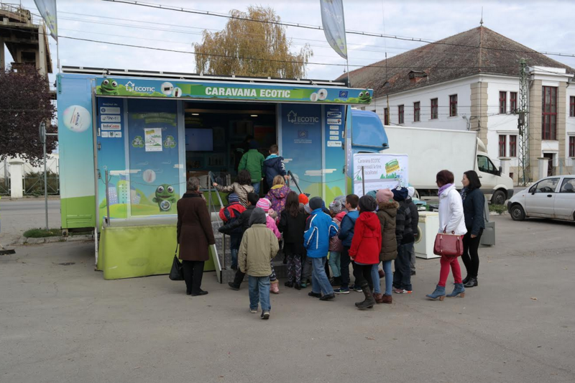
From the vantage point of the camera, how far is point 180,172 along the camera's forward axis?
33.7ft

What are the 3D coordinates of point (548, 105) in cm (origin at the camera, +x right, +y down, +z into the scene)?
(2224, -730, 4216)

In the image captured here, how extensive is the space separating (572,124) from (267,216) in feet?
146

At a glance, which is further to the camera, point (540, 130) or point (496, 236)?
point (540, 130)

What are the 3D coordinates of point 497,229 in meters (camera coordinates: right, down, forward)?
(6.23, 1.13, 14.67)

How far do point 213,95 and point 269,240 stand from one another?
3798 millimetres

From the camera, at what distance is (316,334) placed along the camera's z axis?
19.0ft

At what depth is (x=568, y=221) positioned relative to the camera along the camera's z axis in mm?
16453

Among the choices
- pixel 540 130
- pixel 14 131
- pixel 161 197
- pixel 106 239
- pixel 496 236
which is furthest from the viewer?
pixel 540 130

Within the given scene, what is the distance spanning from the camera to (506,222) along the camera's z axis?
16375mm

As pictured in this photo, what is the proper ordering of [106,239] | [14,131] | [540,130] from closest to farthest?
[106,239], [14,131], [540,130]

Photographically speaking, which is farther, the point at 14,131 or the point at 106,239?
the point at 14,131

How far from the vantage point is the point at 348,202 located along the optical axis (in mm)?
7633

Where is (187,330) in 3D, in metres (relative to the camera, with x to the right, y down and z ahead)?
(-1.20, 1.68, 5.93)

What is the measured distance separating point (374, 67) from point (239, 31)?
2785cm

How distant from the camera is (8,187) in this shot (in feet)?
107

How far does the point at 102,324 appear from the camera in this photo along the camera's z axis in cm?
618

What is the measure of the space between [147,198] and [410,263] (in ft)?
17.4

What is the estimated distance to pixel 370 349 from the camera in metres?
5.28

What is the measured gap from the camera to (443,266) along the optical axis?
23.8 feet

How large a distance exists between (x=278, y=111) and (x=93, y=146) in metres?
3.94

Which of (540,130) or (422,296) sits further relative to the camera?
(540,130)

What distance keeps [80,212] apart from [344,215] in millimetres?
5436
